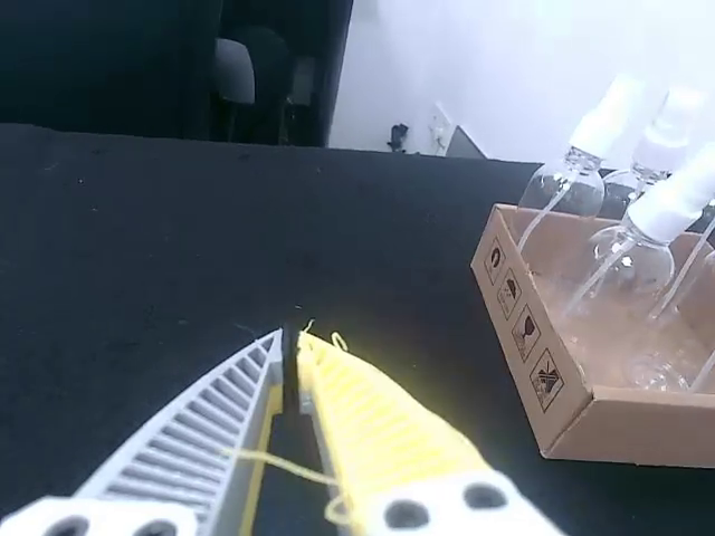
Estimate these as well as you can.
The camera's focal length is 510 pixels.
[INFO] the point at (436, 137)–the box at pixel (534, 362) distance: 133.2 cm
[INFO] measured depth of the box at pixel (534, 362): 27.6 cm
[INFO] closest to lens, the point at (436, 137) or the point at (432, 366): The point at (432, 366)
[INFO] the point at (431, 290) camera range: 35.1 cm
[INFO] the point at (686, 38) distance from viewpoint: 72.7 cm
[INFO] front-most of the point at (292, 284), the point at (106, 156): The point at (292, 284)
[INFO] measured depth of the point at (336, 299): 32.5 cm
